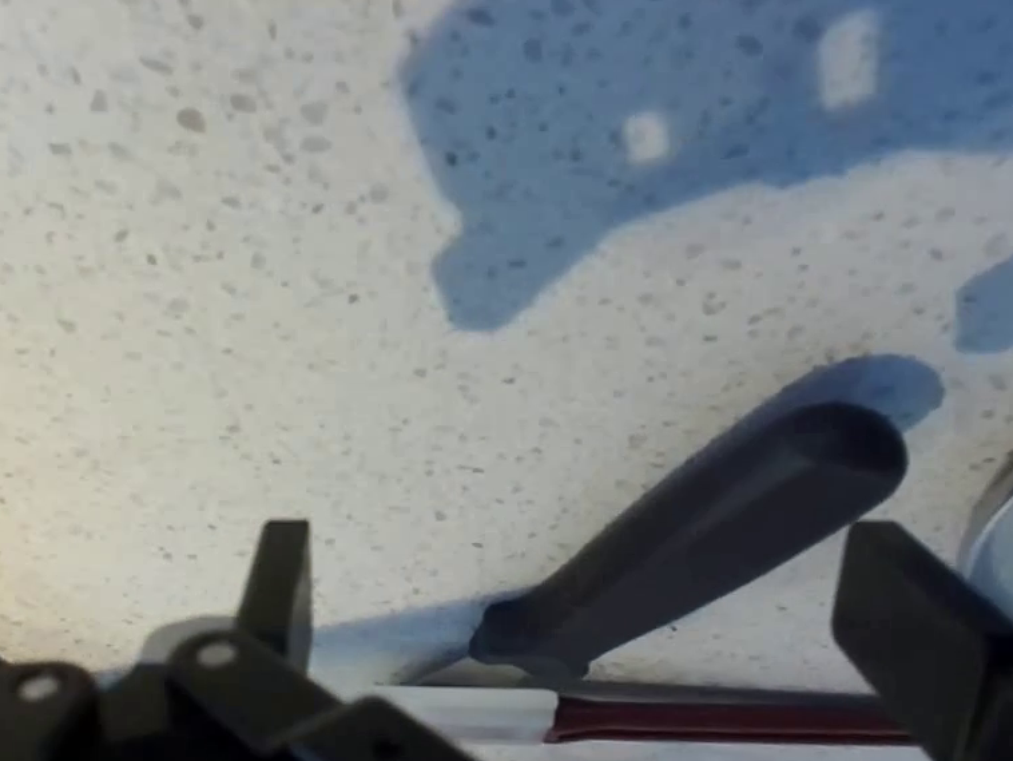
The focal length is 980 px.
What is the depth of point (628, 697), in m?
0.32
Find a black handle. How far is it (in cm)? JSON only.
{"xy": [797, 471], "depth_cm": 18.7}
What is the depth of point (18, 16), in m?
0.14
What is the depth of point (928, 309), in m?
0.18
